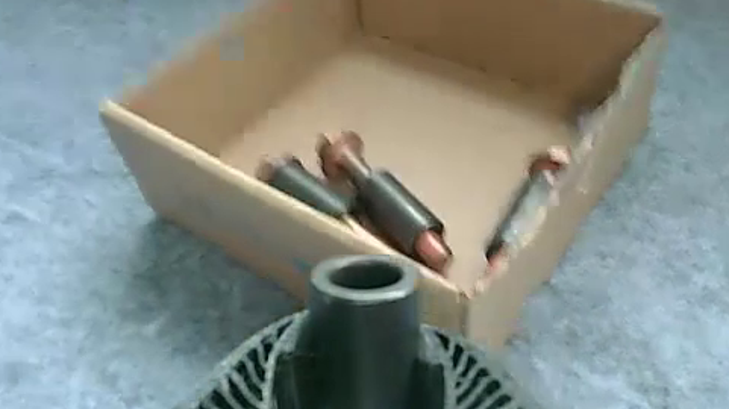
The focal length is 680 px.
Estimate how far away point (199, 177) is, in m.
0.222
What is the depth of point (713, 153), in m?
0.277
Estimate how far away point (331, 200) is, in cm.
25.1
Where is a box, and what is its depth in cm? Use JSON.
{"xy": [225, 214], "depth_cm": 23.1}
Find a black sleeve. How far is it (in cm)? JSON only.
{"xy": [362, 365], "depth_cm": 10.8}
